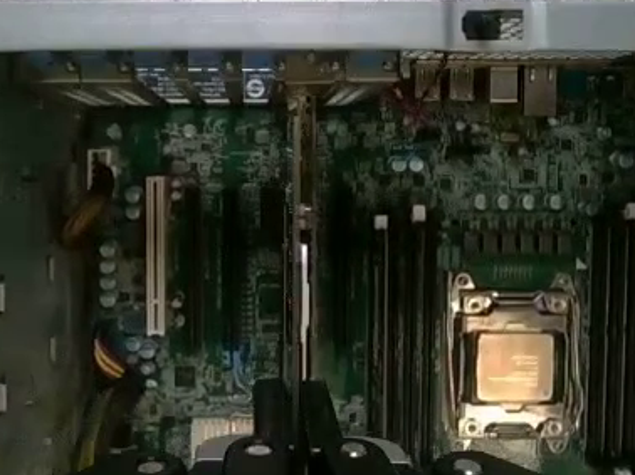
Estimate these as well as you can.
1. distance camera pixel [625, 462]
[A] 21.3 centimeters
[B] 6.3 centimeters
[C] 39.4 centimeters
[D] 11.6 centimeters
C
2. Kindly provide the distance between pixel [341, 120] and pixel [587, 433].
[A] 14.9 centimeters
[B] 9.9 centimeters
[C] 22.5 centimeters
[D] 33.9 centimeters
C
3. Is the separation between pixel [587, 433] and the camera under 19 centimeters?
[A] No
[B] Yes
A
